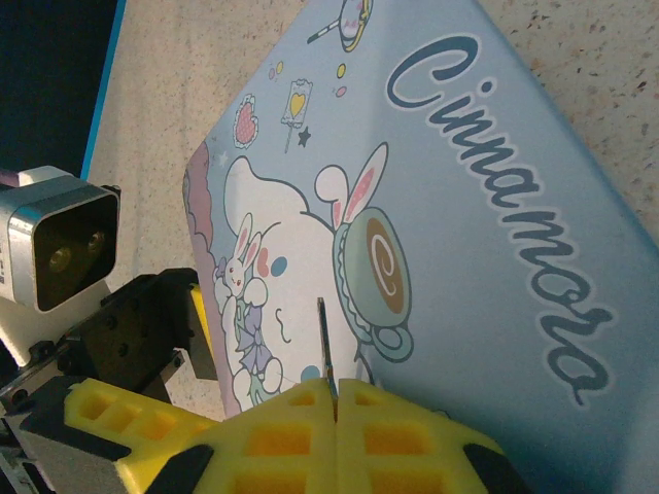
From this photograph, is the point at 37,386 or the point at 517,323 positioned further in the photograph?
the point at 37,386

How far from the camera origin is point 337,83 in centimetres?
11.6

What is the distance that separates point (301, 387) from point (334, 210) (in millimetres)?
49

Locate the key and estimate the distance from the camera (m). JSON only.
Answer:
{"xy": [323, 340], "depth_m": 0.107}

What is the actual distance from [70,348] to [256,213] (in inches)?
4.20

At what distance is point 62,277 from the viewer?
0.155 meters

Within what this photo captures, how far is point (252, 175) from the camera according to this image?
0.466 ft

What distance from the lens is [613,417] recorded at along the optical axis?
0.205ft

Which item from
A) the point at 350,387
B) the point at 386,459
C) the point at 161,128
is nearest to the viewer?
the point at 386,459

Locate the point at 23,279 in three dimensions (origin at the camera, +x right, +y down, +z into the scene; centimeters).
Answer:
(-11.1, 1.0, 14.3)

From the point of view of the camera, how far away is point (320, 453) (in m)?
0.062

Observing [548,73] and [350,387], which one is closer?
[350,387]

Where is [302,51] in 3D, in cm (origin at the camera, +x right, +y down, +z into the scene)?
(-0.9, -6.5, 13.1)

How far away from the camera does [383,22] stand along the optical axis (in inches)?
4.16

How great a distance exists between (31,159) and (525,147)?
67.4 centimetres

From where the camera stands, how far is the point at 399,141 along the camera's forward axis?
0.320 ft

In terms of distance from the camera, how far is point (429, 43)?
0.309 feet

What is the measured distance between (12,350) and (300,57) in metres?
0.159
